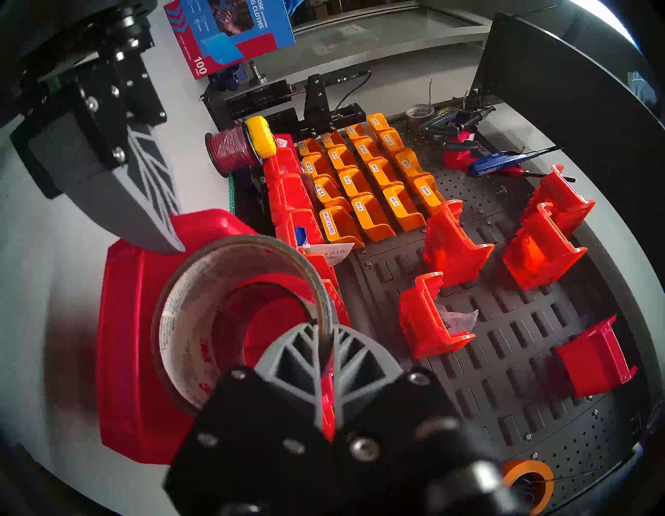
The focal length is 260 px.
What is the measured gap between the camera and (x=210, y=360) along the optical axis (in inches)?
5.48

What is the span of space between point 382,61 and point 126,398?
5.642 feet

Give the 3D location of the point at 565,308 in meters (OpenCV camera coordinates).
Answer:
(0.478, 0.105, 0.431)

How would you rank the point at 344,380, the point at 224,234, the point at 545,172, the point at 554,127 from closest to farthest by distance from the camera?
the point at 344,380 < the point at 224,234 < the point at 554,127 < the point at 545,172

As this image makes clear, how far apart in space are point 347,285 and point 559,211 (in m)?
0.446

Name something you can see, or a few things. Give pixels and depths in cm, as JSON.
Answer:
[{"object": "roll", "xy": [176, 324], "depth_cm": 12.2}]

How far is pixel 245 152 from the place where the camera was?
0.486 meters

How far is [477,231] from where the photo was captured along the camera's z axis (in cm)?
55.7

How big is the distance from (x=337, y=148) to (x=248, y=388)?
2.293 ft

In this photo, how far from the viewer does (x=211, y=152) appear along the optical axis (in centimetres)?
47.7

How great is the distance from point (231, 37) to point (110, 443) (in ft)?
2.176

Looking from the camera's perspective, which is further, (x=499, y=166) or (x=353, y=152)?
(x=353, y=152)

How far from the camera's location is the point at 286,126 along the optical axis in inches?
28.46

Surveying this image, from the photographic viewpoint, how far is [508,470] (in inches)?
11.66

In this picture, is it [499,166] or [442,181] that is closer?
[499,166]

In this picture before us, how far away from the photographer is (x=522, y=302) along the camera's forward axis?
460 millimetres

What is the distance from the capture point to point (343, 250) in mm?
471

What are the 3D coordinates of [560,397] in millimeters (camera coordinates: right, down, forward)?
(418, 255, 358)
